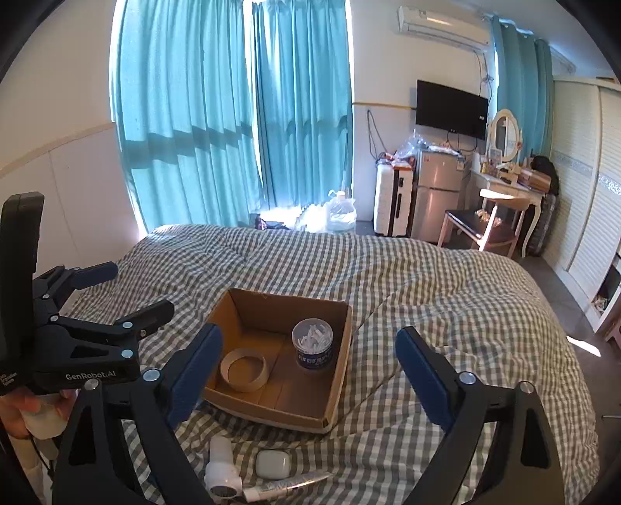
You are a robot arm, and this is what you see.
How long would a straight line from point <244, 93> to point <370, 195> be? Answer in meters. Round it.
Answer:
1.5 m
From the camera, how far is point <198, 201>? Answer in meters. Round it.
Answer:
1.4 m
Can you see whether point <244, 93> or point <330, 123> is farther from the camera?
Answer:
point <330, 123>
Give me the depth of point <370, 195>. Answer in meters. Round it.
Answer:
2.2 m
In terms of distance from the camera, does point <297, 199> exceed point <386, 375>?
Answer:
yes
